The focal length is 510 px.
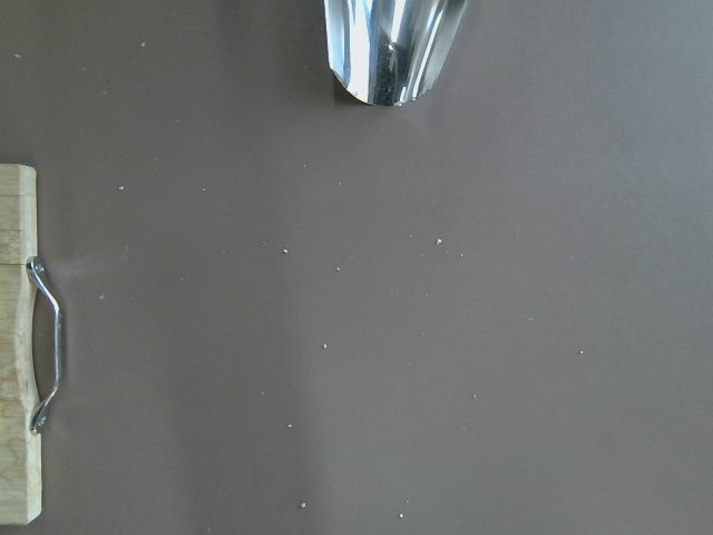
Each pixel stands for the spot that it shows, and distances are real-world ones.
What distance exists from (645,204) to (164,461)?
1.206 feet

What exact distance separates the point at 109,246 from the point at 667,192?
1.227ft

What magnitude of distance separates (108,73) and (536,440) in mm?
378

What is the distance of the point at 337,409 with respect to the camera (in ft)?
1.15

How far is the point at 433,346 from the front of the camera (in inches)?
13.63

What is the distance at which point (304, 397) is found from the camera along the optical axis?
13.75 inches

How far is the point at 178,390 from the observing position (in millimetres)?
351

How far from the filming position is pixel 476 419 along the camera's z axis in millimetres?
348

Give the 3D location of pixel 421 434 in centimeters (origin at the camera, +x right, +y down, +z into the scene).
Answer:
(4.3, 11.4, 34.9)

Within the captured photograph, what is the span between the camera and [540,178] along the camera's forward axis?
1.117 ft

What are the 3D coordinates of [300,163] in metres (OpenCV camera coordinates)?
(-0.038, -0.068, 0.343)

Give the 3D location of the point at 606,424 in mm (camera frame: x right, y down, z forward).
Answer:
(168, 107, 347)

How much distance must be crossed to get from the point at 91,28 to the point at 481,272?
307mm

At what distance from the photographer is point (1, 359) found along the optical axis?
337mm

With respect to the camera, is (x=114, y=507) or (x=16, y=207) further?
(x=114, y=507)

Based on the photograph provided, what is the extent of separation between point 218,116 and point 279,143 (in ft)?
0.14

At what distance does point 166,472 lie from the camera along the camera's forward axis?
353mm

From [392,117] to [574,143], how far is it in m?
0.12

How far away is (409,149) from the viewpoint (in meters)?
0.34
